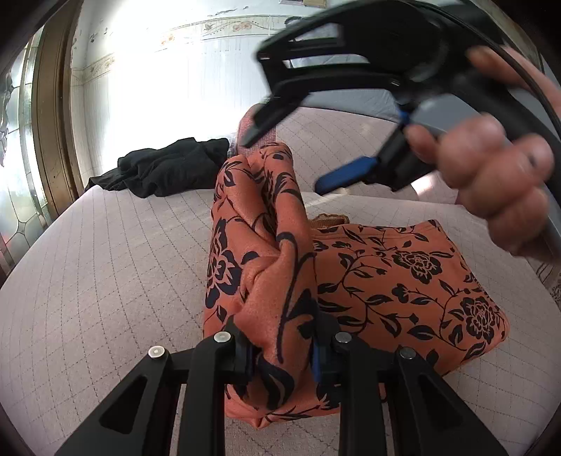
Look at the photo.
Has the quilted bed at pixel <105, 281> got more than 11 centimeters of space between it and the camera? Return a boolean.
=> true
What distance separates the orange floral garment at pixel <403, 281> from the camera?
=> It's about 22.3 centimeters away.
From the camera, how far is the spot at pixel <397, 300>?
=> Looks like 20.2 centimeters.
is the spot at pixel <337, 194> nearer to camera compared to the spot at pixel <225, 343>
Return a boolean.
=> false
